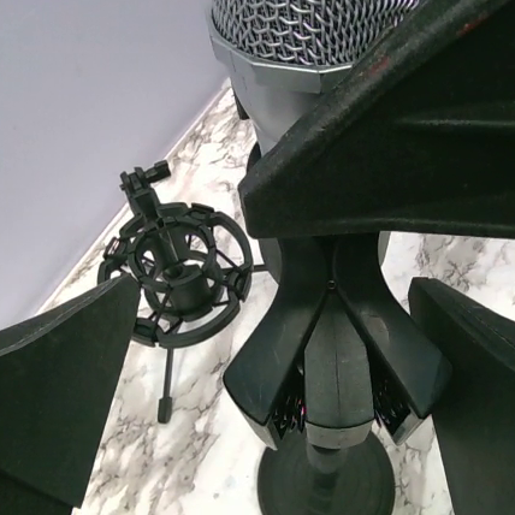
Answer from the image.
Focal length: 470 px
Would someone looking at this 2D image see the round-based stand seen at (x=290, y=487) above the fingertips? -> No.
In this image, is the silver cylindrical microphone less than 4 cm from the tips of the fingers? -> no
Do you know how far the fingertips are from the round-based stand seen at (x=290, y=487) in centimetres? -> About 28.5 cm from the round-based stand seen at (x=290, y=487).
